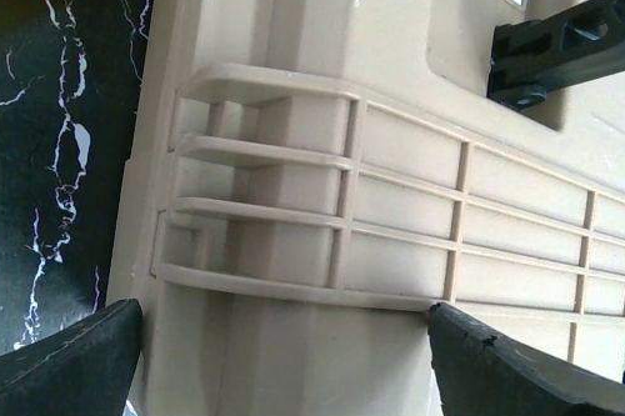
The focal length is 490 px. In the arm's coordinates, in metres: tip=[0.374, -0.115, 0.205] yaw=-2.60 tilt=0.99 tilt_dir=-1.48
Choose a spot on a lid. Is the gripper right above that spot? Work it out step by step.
Lid: at (386, 259)
Spot straight below the gripper: (281, 312)
Gap right in the image ~ 0.021 m
Gap up in the image ~ 0.018 m
Image right, in the arm's axes = (cos(yaw), sin(yaw)) = (cos(-2.60), sin(-2.60)) = (-0.857, -0.516)
Image up, in the arm's axes = (-sin(yaw), cos(yaw)) = (0.516, -0.857)
Move = gap right * image right + gap up * image up = 0.021 * (-0.857, -0.516) + 0.018 * (0.516, -0.857) = (-0.009, -0.026) m
New position = tip + move = (0.374, -0.115) + (-0.009, -0.026) = (0.365, -0.141) m
Distance to move = sqrt((-0.009)**2 + (-0.026)**2) = 0.028 m
Lined up (within 0.02 m)? 0.028 >= 0.02, so no
